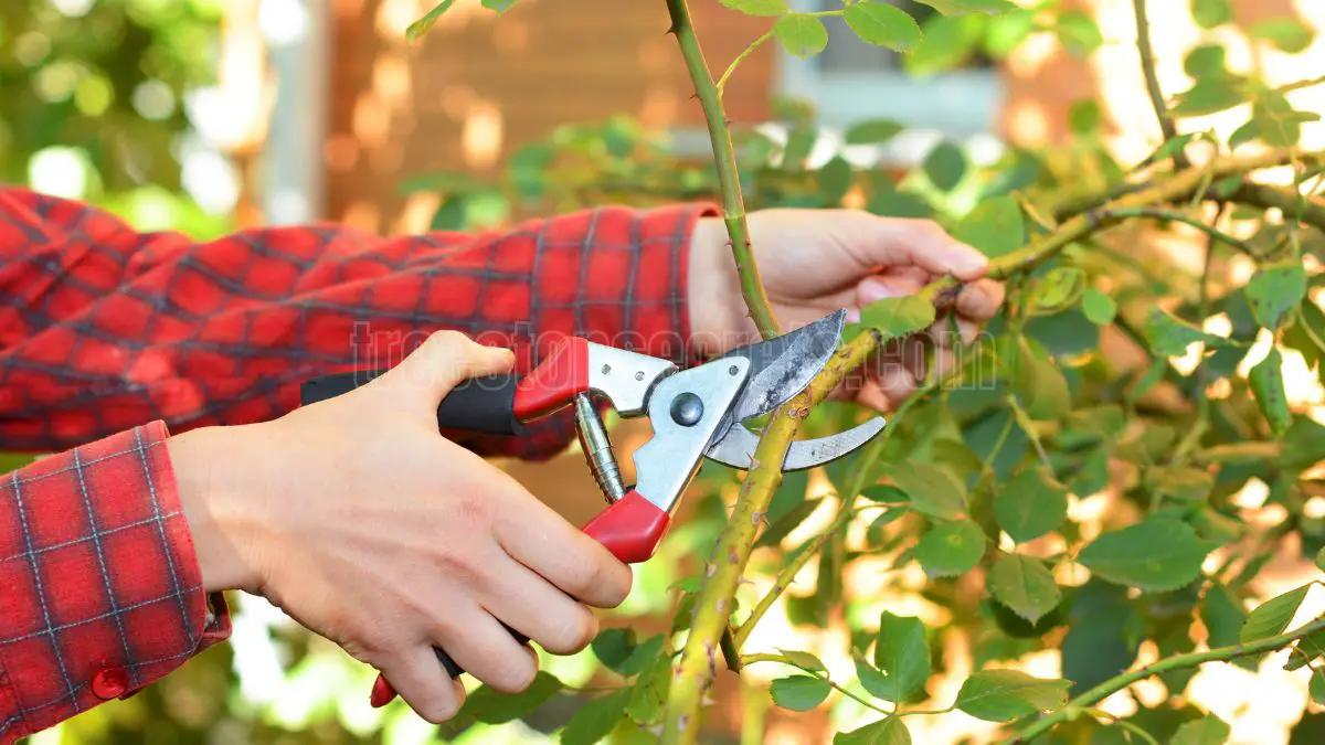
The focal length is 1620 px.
> So how long's the shear blade seen at x=797, y=449? [inches] Roughly is fine.
2 inches
> What's the overall length of the pruning shears seen at x=668, y=408? [inches] Roughly is fine.
8 inches
> 5 inches wide hole, the pruning shears seen at x=668, y=408 pass or not
Yes
> In this picture, how far from the camera is the pruning shears seen at x=668, y=408? [inches] Roughly is fine.
22 inches
> The red rubber handle seen at x=610, y=531 is how far from the camera? [inches] Roughly is fine.
21 inches
